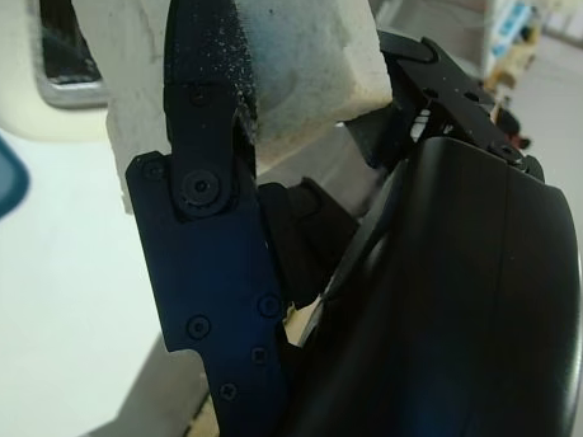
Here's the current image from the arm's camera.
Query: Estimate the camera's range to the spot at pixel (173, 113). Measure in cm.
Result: Estimated at 7.9 centimeters.
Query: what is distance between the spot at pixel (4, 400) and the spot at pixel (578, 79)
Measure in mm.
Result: About 5164 millimeters, straight-line.
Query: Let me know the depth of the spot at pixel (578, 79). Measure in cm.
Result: Looks like 394.3 centimeters.
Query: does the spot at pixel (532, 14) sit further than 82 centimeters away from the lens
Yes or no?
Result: yes
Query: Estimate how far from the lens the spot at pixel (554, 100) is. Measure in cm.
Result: That's 399.7 centimeters.
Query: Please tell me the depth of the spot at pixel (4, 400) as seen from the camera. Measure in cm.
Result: I'd estimate 50.2 centimeters.
